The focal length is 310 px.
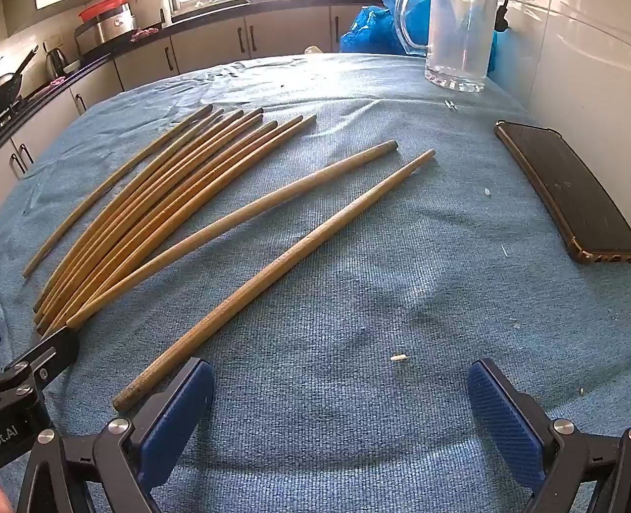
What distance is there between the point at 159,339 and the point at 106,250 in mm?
84

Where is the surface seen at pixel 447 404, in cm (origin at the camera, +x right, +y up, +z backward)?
(4.8, -5.5, -9.6)

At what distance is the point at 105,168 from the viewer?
233 millimetres

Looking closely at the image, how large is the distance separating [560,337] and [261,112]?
0.907 ft

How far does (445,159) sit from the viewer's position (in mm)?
193

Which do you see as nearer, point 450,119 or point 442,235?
point 442,235

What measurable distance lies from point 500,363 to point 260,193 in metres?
0.156

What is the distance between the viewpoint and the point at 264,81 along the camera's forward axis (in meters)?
0.320

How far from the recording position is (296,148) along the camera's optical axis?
0.209 meters

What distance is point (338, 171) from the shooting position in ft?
0.604

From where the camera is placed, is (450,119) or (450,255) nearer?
(450,255)

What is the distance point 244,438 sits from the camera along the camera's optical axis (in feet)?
0.309

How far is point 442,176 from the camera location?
7.10 inches

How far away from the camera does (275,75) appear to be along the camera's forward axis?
33.3 cm

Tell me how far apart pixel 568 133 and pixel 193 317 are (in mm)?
488

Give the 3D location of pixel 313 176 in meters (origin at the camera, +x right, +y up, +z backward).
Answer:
(-0.002, 0.048, -0.177)

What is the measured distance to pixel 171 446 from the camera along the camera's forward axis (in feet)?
0.233

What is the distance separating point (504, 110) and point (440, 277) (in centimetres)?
25.6

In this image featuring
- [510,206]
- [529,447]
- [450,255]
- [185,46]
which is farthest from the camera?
[185,46]

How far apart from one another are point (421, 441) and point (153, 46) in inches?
64.76

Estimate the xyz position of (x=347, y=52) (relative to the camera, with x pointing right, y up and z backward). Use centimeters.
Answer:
(6.3, 47.3, -58.5)

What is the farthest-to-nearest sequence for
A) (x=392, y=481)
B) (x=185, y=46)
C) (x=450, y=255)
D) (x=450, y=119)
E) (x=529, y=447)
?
(x=185, y=46) > (x=450, y=119) > (x=450, y=255) > (x=392, y=481) > (x=529, y=447)

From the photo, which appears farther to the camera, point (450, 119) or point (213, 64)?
point (213, 64)
